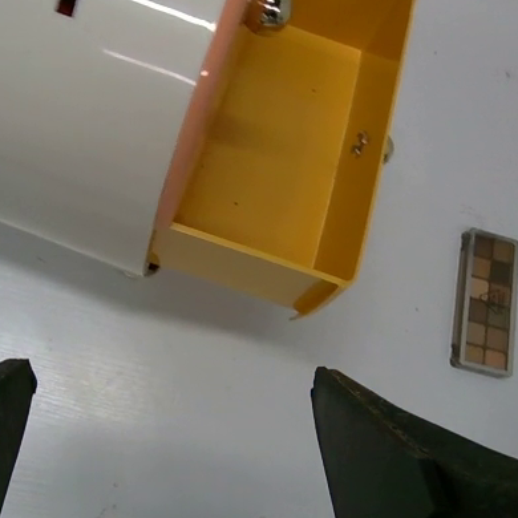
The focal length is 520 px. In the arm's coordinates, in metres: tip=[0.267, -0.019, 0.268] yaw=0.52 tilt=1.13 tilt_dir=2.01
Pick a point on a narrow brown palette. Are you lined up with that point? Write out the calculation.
Narrow brown palette: pixel (484, 328)
Going straight down, the gripper lands at: (123, 418)
Offset right in the image: about 0.311 m
Offset up in the image: about 0.082 m
Image right, in the arm's axes = (cos(yaw), sin(yaw)) = (cos(0.52), sin(0.52)) = (0.868, 0.497)
Image up, in the arm's axes = (-sin(yaw), cos(yaw)) = (-0.497, 0.868)
Move = offset right * image right + offset up * image up = 0.311 * (0.868, 0.497) + 0.082 * (-0.497, 0.868) = (0.229, 0.226) m
New position = tip + move = (0.267, -0.019) + (0.229, 0.226) = (0.496, 0.207) m
Distance to move = sqrt(0.229^2 + 0.226^2) = 0.322 m
Lined up (within 0.02 m)? 0.322 >= 0.02, so no
